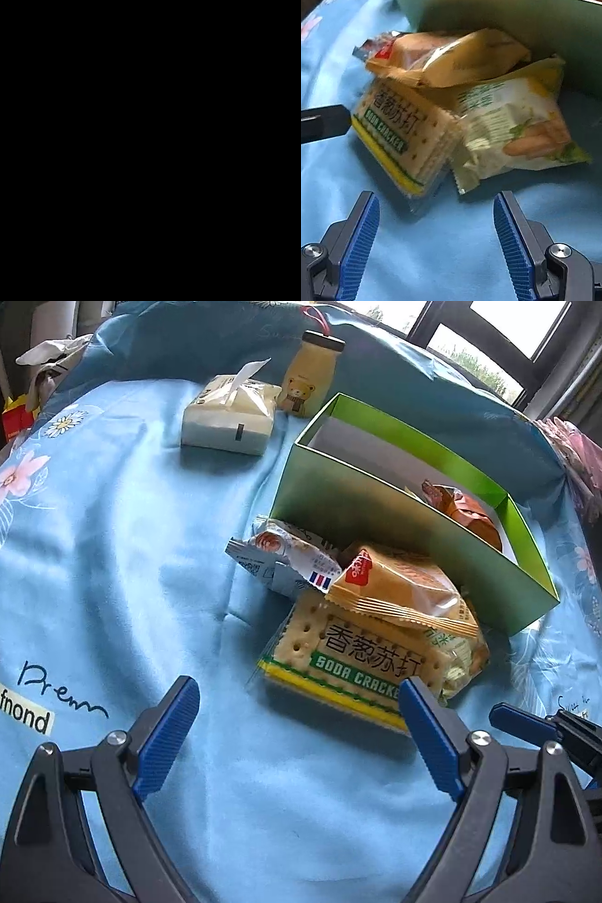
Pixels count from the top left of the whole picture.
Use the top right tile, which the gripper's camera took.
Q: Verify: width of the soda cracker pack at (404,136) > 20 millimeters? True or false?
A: True.
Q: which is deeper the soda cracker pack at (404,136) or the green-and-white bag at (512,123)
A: The soda cracker pack.
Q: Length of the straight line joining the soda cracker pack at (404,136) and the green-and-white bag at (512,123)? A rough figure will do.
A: 7 centimeters.
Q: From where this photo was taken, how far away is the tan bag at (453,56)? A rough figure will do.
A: 16 centimeters.
